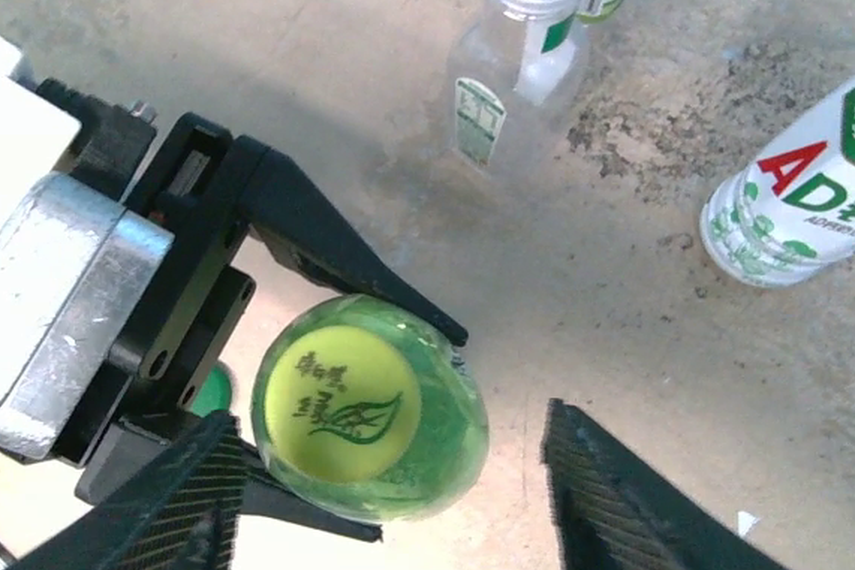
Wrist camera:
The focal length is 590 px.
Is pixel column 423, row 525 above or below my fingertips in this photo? Pixel column 423, row 525 appears below the fingertips in the photo.
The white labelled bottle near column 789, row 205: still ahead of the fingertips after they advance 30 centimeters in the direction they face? No
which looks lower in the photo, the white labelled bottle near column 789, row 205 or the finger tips The finger tips are lower in the photo.
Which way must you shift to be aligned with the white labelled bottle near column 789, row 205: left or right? Right, as far as I can tell.
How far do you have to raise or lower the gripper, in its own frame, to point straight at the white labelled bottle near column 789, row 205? You'd move 3.4 centimeters down.
